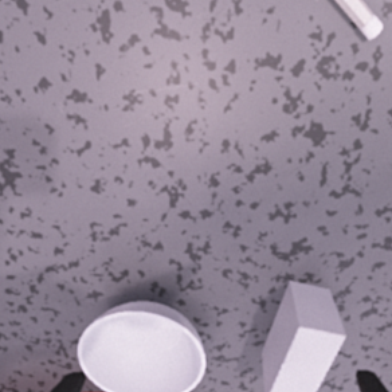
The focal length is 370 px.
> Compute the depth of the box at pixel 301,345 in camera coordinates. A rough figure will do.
It's roughly 26 cm from the lens.
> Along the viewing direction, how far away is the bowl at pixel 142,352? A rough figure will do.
Close to 36 cm.
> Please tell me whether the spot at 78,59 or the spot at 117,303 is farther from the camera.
The spot at 117,303 is the more distant one.
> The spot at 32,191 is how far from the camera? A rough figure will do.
The spot at 32,191 sits about 31 cm away.
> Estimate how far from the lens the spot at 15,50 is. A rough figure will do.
Close to 28 cm.
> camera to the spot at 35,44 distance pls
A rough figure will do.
27 cm or so.
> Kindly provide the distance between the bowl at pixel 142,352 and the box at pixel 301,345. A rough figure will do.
They're about 17 cm apart.
